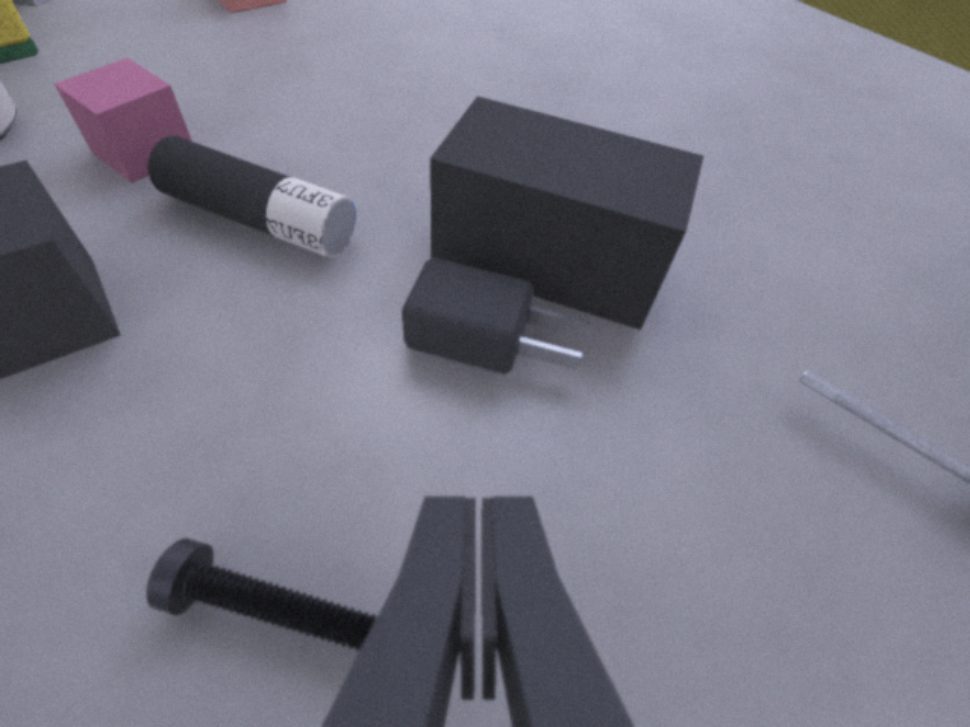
The gripper tips — how far from the block at (561, 208)?
[A] 6.4 cm
[B] 9.6 cm
B
Needed: the hand-frame displacement taking the fingertips to the battery.
[A] left 7.3 cm, down 4.8 cm, forward 10.7 cm
[B] right 7.3 cm, up 4.8 cm, forward 10.7 cm
[C] left 7.3 cm, up 4.8 cm, forward 10.7 cm
[D] right 7.3 cm, down 4.8 cm, forward 10.7 cm
C
In the wrist cam view, is the cube at (123, 114) up or down from where the gripper points, and by how much?
[A] down 7.3 cm
[B] up 7.3 cm
B
Gripper aimed at the bolt, within 4 cm?
[A] Yes
[B] No
B
How much more forward travel do the fingers need to be level with the cube at (123, 114)?
[A] 8.2 cm
[B] 13.0 cm
B
